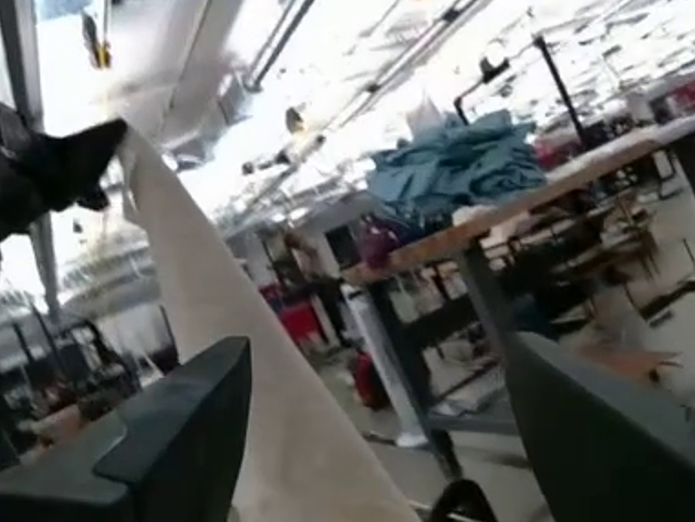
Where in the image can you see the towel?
[263,395]

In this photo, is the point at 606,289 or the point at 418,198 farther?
the point at 606,289

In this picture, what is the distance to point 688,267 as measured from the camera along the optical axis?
2.616 meters

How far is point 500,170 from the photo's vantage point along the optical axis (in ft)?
6.022

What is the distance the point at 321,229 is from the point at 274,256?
21.77 inches

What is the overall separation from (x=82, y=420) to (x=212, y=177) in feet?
12.459

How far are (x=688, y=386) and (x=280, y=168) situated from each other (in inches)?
164.75

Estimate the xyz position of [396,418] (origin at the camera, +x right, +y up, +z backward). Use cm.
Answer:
(31.0, -100.7, -372.9)

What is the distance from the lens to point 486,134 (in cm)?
194.1

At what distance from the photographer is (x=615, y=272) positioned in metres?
2.732

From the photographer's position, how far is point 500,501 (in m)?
2.178

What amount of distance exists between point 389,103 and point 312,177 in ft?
3.495

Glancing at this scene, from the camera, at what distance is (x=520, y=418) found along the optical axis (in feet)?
0.328

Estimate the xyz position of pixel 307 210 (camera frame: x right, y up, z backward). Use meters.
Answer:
(-0.408, 0.502, -5.835)

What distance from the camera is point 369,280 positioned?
2.095 metres

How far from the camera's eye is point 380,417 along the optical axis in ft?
12.759

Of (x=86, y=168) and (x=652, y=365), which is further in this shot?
(x=652, y=365)

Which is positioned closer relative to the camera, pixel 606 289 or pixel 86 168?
pixel 86 168
